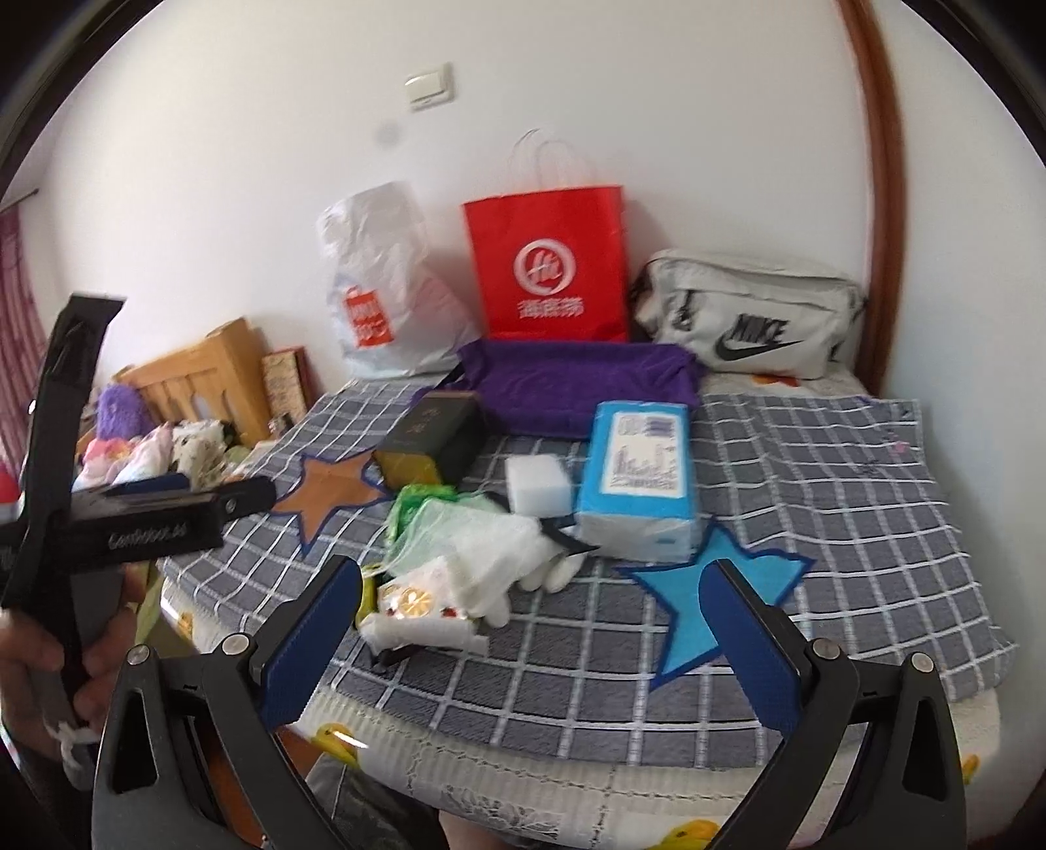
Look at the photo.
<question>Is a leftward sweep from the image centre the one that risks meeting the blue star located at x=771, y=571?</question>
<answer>no</answer>
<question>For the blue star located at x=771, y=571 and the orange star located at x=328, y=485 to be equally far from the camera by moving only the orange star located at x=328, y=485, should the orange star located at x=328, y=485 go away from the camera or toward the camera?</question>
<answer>toward the camera</answer>
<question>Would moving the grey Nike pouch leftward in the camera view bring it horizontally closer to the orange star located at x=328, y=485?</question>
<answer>yes</answer>
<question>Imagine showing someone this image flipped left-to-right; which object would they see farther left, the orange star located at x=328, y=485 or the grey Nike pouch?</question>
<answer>the grey Nike pouch</answer>
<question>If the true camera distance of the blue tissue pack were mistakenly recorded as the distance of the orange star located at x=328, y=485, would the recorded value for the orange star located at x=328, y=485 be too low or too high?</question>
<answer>too low</answer>
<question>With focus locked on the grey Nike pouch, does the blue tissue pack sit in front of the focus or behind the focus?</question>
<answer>in front of the focus</answer>
